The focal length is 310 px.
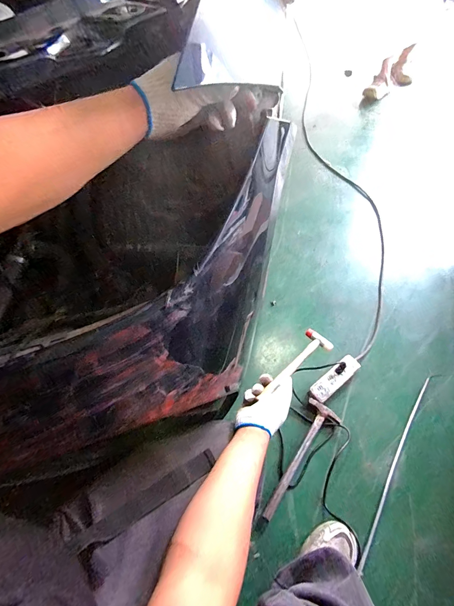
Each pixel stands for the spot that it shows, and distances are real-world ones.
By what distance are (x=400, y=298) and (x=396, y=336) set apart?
173mm

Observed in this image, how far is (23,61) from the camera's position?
1.124ft

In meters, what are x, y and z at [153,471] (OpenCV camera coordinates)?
(-0.112, 0.271, 0.534)

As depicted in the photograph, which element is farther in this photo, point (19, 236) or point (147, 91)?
point (19, 236)

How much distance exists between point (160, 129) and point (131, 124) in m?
0.041

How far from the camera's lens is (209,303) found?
0.445 metres

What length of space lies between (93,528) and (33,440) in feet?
0.537

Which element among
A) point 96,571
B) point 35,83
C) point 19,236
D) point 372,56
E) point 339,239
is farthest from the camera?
point 372,56

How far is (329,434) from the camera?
816 mm

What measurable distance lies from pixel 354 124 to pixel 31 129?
1.863 m

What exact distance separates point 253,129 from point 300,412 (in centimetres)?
71.0

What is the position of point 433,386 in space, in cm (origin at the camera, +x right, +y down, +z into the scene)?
(63.1, 24.7, 86.8)

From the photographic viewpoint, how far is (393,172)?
4.862 ft

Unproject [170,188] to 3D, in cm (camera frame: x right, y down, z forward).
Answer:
(-8.6, -19.0, 51.3)

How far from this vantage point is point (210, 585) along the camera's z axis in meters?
0.370

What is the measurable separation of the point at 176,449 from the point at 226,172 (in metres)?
0.479

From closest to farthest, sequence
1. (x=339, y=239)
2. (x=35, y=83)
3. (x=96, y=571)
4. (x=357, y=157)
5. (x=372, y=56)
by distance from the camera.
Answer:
(x=35, y=83), (x=96, y=571), (x=339, y=239), (x=357, y=157), (x=372, y=56)

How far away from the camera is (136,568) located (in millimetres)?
427

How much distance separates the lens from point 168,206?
0.524 metres

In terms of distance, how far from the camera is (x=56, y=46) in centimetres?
35.5

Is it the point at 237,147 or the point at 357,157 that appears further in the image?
the point at 357,157

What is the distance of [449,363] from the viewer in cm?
89.5

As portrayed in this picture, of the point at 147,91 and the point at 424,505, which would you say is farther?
the point at 424,505
